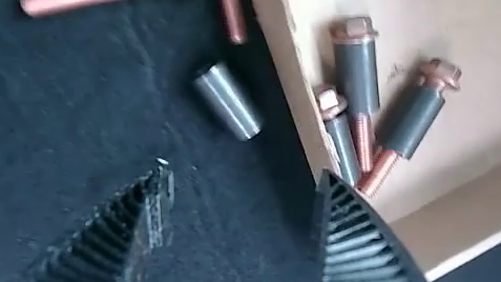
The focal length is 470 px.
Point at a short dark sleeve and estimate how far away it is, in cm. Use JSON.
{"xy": [228, 100], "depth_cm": 20.5}
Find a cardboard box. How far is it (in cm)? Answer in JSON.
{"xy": [286, 64], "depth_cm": 20.6}
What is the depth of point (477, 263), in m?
0.28
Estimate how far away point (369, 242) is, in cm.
10.1
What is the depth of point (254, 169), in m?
0.23
